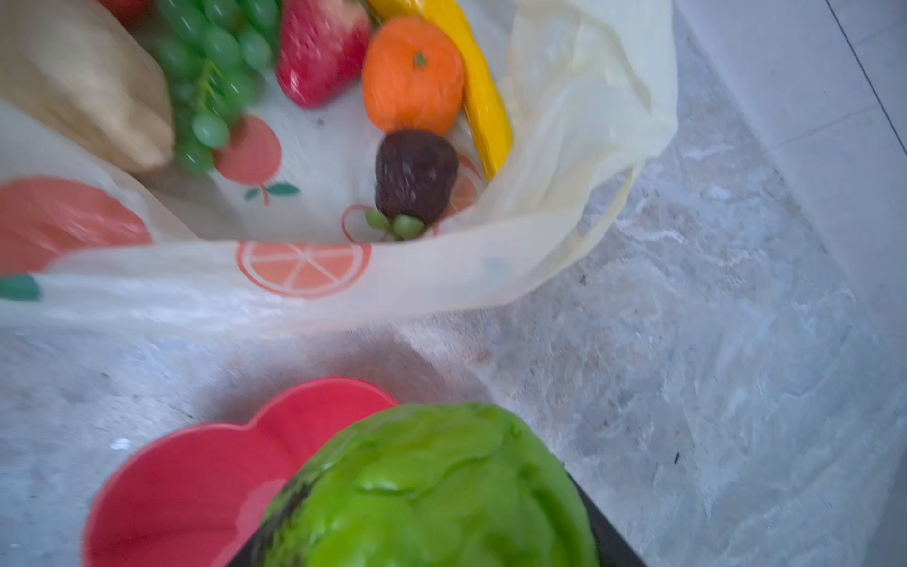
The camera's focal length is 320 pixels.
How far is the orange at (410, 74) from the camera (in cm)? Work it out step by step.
Real size ≈ 6.6 cm
Opposite edges: (363, 72), (464, 77)
Size in pixels = sqrt((464 - 363)^2 + (77 - 72)^2) = 101 px
Depth = focal length * real size / size in pixels = 320 * 6.6 / 101 = 20.9 cm
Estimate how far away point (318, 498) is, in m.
0.055
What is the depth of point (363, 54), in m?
0.205
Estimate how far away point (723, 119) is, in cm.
34.4
